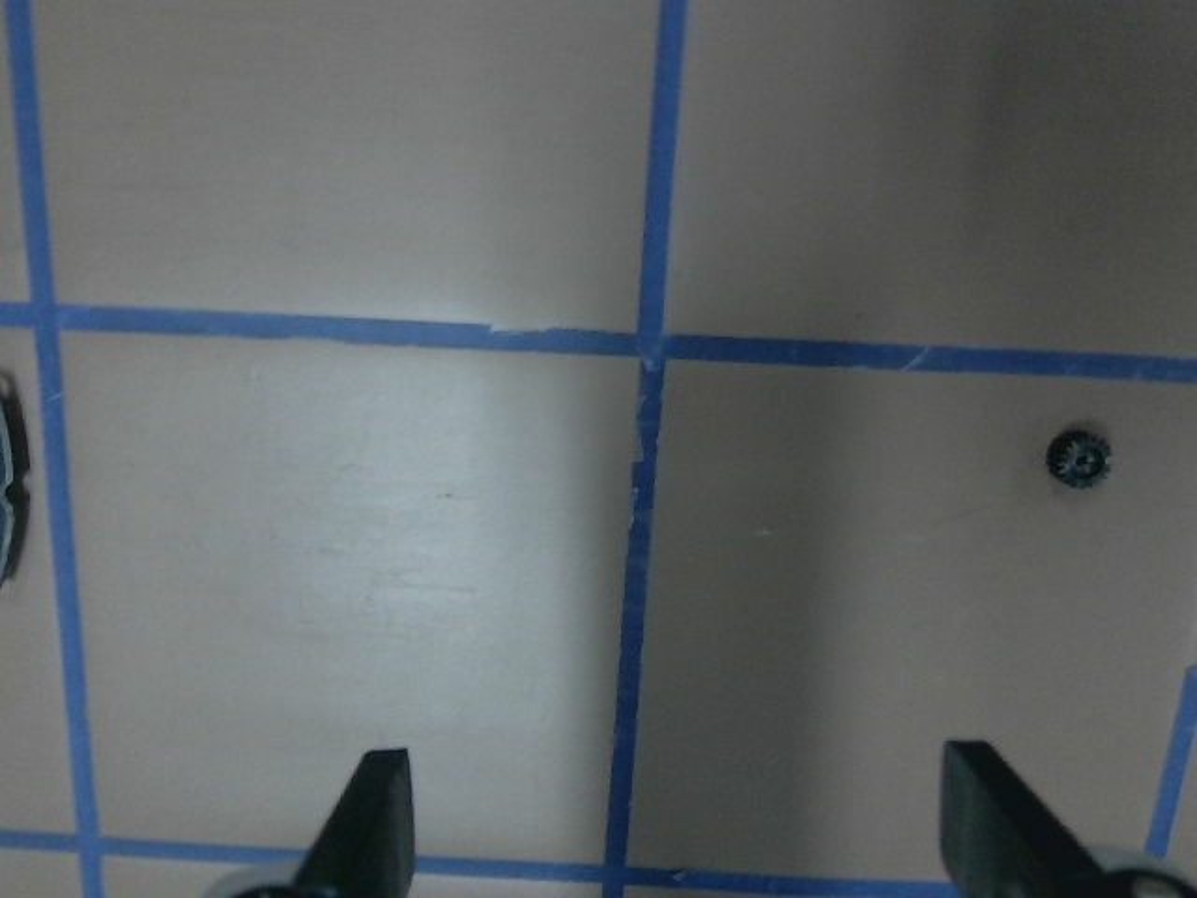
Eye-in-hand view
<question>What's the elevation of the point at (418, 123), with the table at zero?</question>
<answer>About 0 mm.</answer>
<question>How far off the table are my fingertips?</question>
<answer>About 197 mm.</answer>
